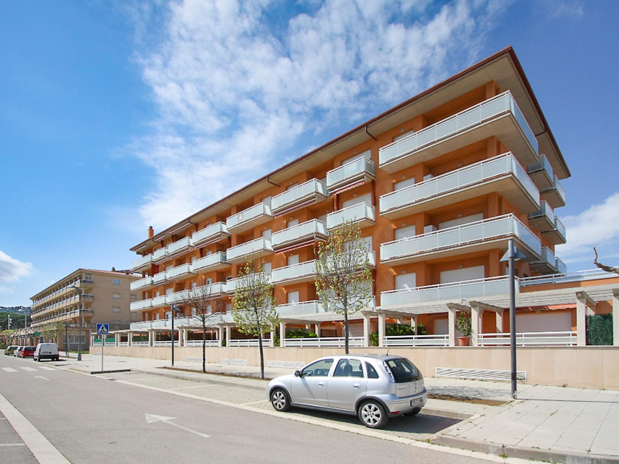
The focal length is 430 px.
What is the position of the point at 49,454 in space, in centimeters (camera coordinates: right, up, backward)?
(-424, -363, -700)

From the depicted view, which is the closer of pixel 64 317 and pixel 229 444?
pixel 229 444

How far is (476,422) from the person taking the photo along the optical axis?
8.70 metres

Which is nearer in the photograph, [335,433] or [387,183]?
[335,433]

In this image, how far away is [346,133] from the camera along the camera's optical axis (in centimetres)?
2688

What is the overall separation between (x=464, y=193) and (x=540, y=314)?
653 cm

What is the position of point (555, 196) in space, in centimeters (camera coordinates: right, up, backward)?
(1615, 231, -2823)

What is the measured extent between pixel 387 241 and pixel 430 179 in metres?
4.54

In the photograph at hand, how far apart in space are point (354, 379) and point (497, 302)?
11646 millimetres

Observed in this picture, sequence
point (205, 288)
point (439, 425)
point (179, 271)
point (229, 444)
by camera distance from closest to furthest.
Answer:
point (229, 444) < point (439, 425) < point (205, 288) < point (179, 271)

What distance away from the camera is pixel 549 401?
1089cm

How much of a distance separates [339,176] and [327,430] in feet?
65.6

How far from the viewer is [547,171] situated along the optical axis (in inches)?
993

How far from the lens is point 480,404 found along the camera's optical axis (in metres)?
10.7

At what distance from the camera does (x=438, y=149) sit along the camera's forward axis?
22.2m

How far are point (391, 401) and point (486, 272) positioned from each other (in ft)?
47.3

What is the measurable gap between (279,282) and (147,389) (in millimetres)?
14781

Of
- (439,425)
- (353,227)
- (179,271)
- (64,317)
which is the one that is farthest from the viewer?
(64,317)

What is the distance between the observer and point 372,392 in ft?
28.3

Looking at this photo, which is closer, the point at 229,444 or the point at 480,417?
the point at 229,444

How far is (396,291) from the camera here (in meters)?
23.0

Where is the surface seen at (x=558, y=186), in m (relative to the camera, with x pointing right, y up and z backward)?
(16.07, 2.96, -27.78)

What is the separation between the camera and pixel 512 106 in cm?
1950
